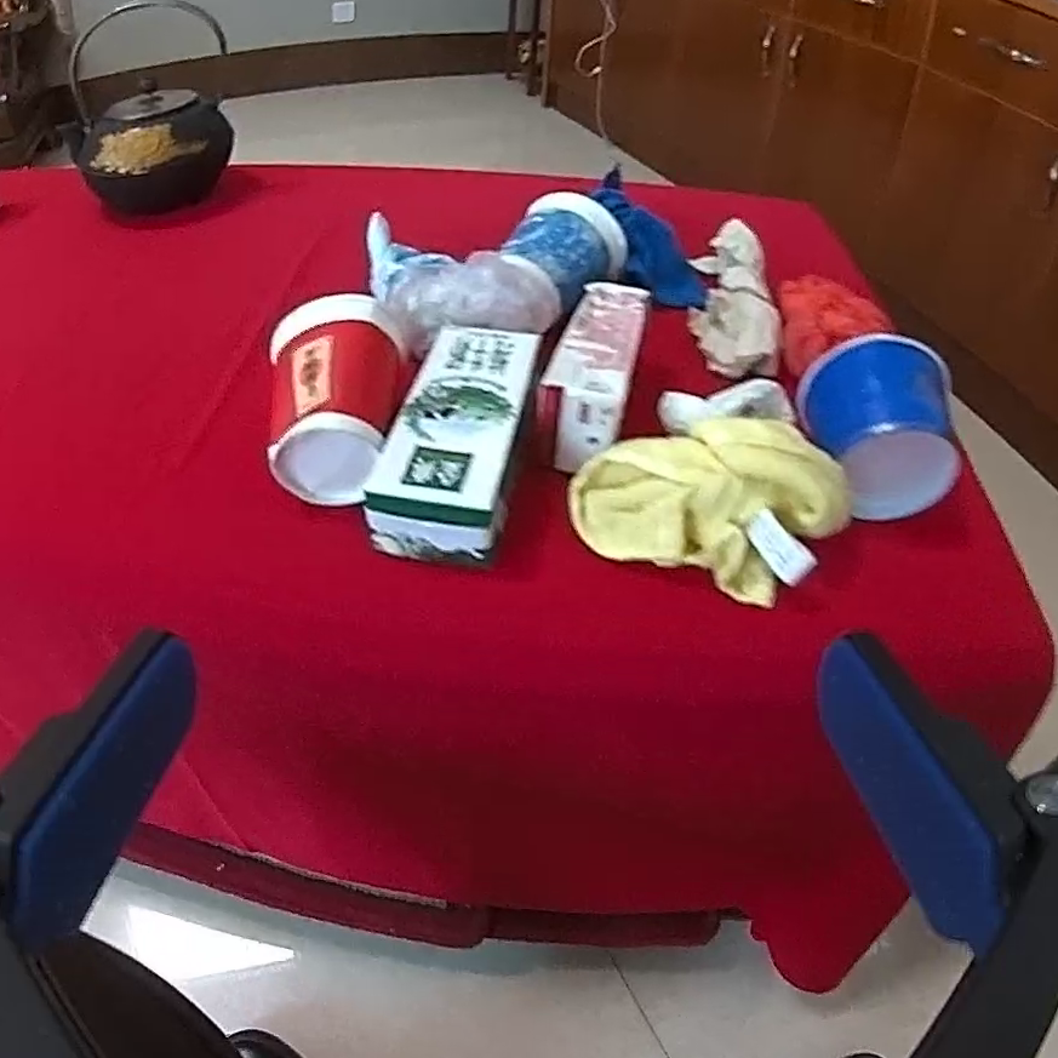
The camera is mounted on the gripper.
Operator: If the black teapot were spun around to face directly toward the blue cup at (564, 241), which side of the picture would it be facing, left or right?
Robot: right
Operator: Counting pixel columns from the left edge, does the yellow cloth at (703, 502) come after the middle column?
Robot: yes
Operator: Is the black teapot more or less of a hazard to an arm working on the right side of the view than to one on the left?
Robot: less
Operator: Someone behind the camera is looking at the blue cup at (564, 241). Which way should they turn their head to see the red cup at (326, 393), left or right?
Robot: left
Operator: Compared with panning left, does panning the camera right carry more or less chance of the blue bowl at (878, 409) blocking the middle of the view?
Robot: more
